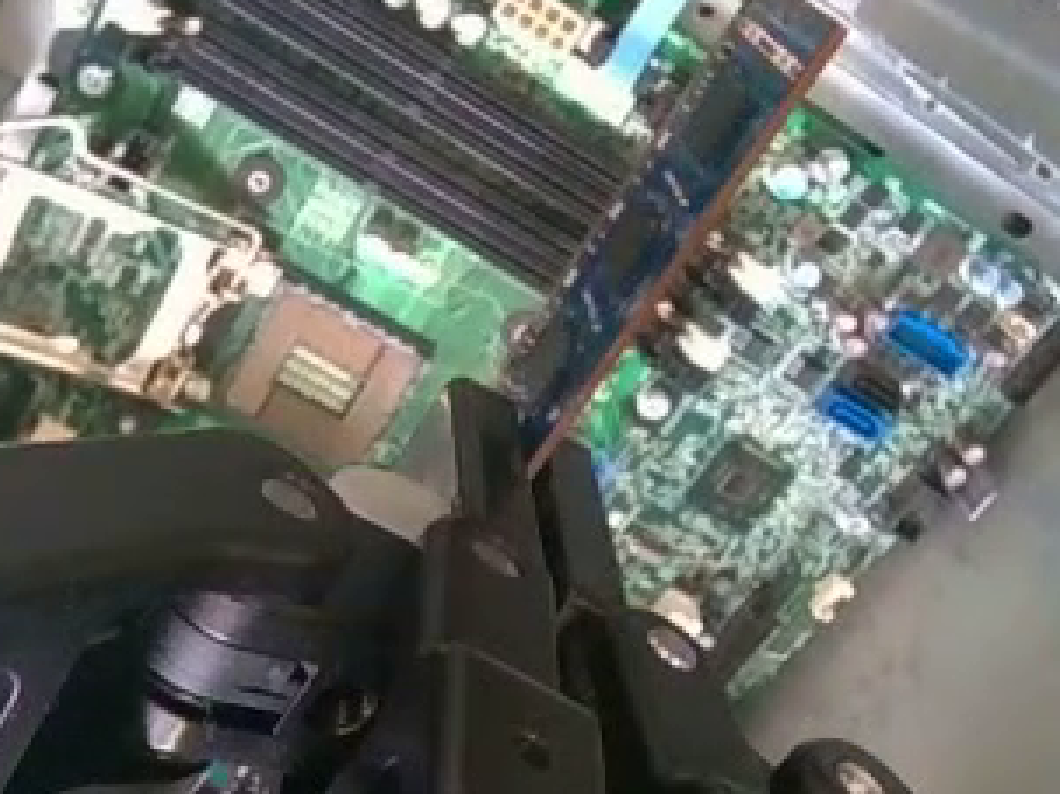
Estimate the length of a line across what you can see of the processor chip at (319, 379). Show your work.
Real size ≈ 3.9 cm
Edges: (254, 343), (388, 418)
Size in the image = sqrt((388 - 254)^2 + (418 - 343)^2) = 154 px
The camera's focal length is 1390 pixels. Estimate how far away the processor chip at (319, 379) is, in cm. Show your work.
Depth = focal length * real size / size in the image = 1390 * 3.9 / 154 = 35.2 cm
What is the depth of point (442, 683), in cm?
9.9
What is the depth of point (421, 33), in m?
0.306
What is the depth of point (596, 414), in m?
0.359
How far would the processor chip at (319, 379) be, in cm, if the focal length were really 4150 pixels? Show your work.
Depth = focal length * real size / size in the image = 4150 * 3.9 / 154 = 105.1 cm
